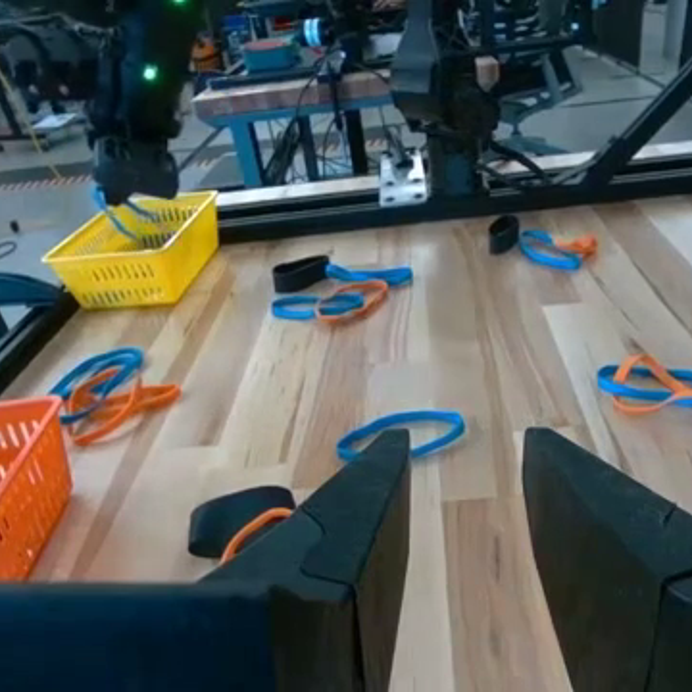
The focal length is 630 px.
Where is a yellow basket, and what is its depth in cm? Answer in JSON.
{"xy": [120, 271], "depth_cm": 53.3}
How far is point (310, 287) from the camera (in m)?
0.551
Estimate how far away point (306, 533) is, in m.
0.067
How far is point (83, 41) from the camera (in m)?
0.420
